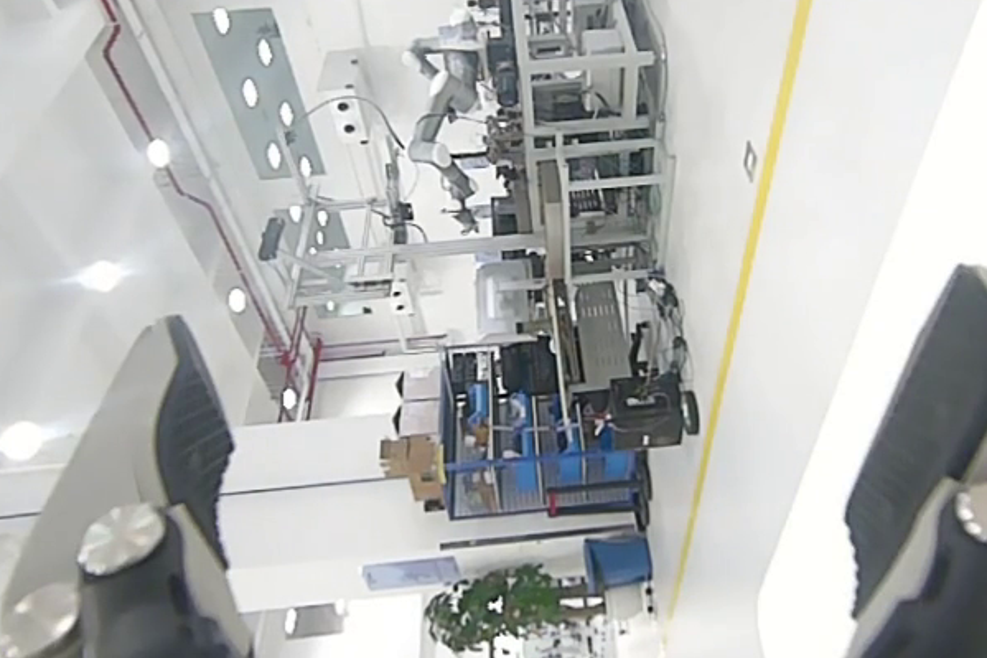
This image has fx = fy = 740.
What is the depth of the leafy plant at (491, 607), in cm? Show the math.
True span: about 111.9 cm
Opposite edges: (428, 629), (558, 585)
Apparent span = sqrt((558 - 428)^2 + (629 - 585)^2) = 137 px
Depth = focal length * true span / apparent span = 740 * 111.9 / 137 = 604.4 cm
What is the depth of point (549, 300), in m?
4.778
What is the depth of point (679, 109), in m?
3.932
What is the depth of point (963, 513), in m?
0.075
